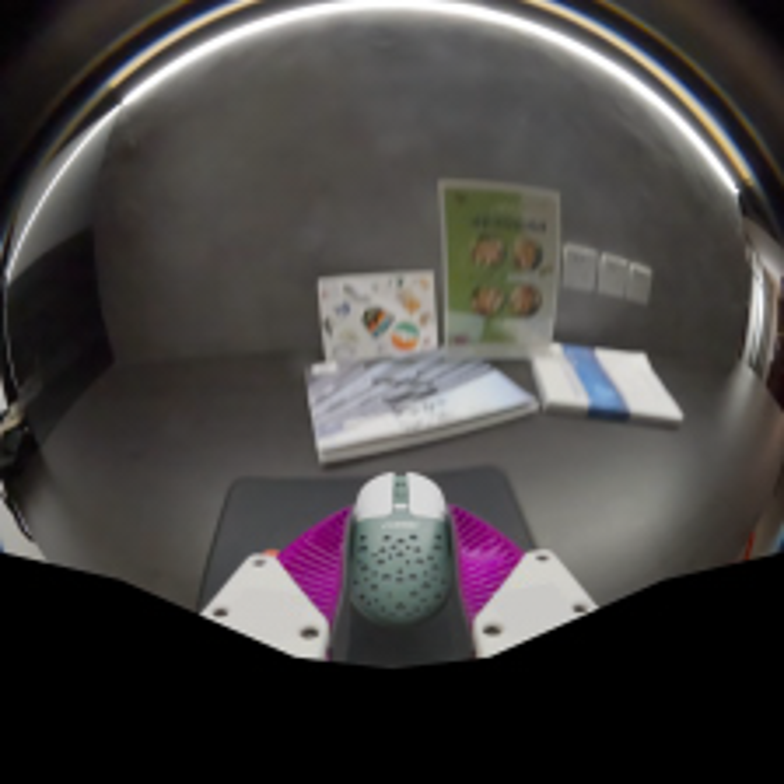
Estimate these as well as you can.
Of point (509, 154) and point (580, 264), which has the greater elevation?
point (509, 154)
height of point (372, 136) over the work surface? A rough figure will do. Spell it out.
forty-three centimetres
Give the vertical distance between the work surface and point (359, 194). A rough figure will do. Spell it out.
thirty centimetres
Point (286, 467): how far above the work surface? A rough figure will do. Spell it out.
zero centimetres
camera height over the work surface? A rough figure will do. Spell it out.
twenty-four centimetres
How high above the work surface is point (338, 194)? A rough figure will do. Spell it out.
thirty-one centimetres
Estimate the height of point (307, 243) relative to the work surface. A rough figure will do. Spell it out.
twenty-two centimetres
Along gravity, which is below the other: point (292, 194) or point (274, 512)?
point (274, 512)
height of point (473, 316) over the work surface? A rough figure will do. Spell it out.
nine centimetres
